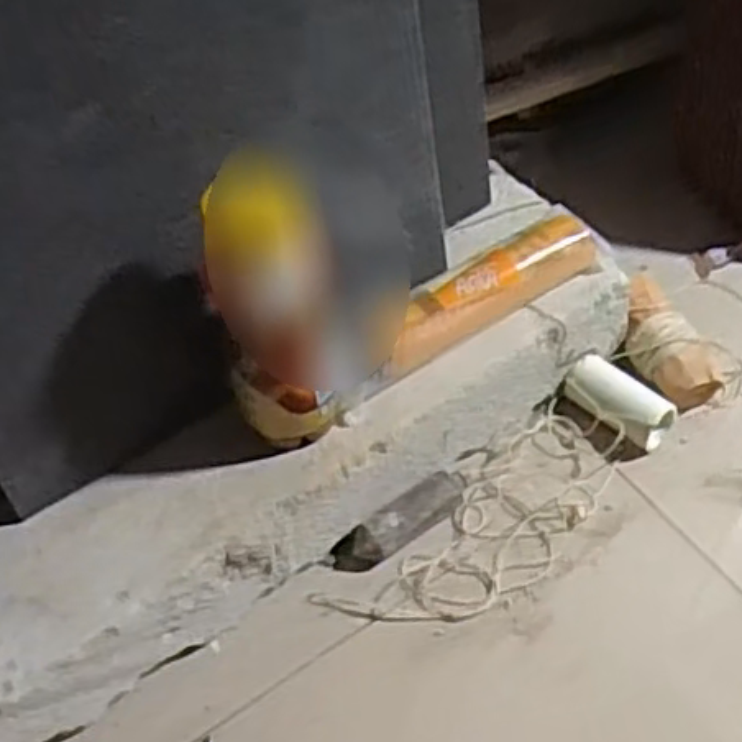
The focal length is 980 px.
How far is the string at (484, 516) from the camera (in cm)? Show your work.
Endpoints: (369, 622), (594, 421)
Real span: about 17.9 cm
Span in pixels = sqrt((594 - 369)^2 + (622 - 421)^2) = 302 px
Distance from the camera = focal length * real span / span in pixels = 980 * 17.9 / 302 = 58.1 cm
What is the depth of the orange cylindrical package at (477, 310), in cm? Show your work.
Endpoints: (381, 373), (598, 247)
Real span: about 14.5 cm
Span in pixels = sqrt((598 - 381)^2 + (373 - 247)^2) = 251 px
Distance from the camera = focal length * real span / span in pixels = 980 * 14.5 / 251 = 56.6 cm
